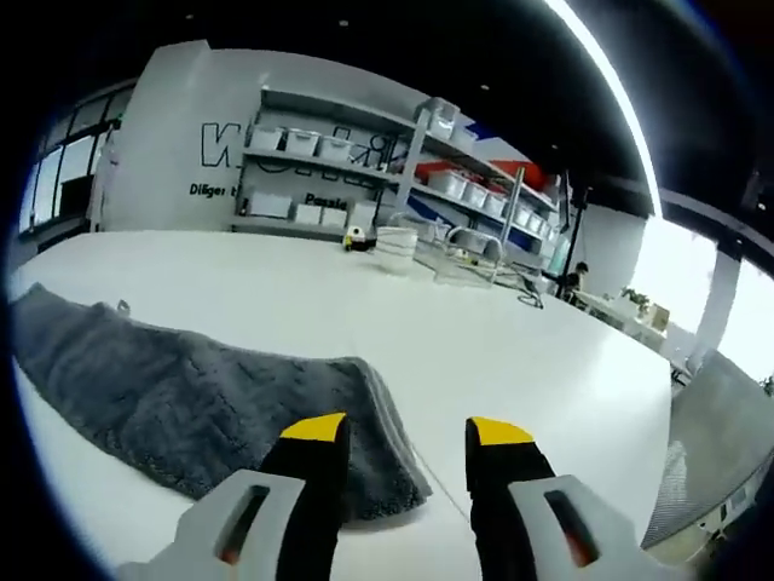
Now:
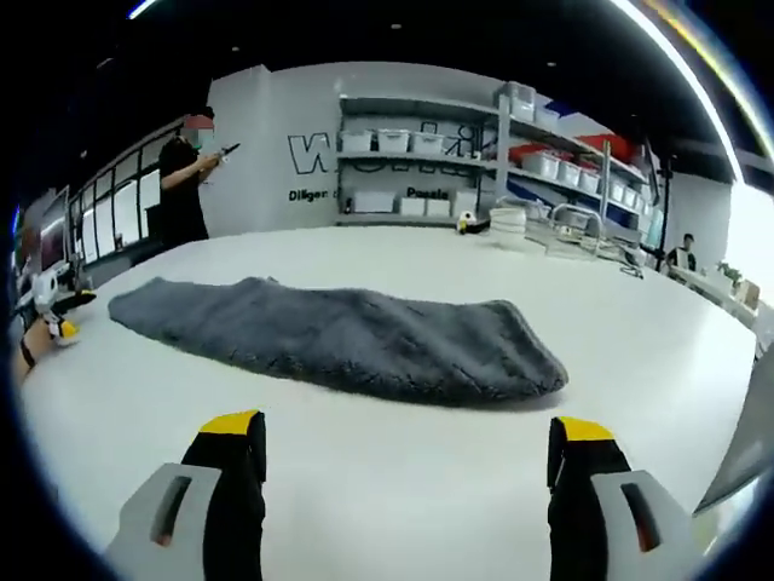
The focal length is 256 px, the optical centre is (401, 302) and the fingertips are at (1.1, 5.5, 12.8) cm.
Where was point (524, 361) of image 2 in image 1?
[369, 464]
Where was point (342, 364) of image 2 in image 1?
[147, 457]
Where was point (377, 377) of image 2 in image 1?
[182, 480]
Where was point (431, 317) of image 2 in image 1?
[261, 383]
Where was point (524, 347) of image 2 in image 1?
[372, 440]
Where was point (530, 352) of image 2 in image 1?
[379, 451]
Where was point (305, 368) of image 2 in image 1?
[121, 450]
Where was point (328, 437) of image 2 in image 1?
out of view
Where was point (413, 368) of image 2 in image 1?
[221, 472]
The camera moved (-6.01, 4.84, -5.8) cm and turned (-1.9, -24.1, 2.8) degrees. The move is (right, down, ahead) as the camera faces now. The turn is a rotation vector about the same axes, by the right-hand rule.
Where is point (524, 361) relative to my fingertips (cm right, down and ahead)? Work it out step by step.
Match in image 1: (369, 464)
Lens distortion: too large to triangulate
Depth ≈ 19.3 cm
Right of the camera ≈ 10.3 cm
Down from the camera ≈ 4.9 cm
From the fingertips = (right, down, depth) - fingertips = (10.3, 4.9, 19.3) - (1.1, 5.5, 12.8) = (9.2, -0.6, 6.5) cm
Between the fingers? no
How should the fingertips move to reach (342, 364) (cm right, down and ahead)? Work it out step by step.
Match in image 1: (147, 457)
Lens distortion: too large to triangulate
Depth ≈ 18.6 cm
Right of the camera ≈ -4.4 cm
Down from the camera ≈ 4.7 cm
From the fingertips = (right, down, depth) - fingertips = (-4.4, 4.7, 18.6) - (1.1, 5.5, 12.8) = (-5.5, -0.8, 5.8) cm
Between the fingers? no
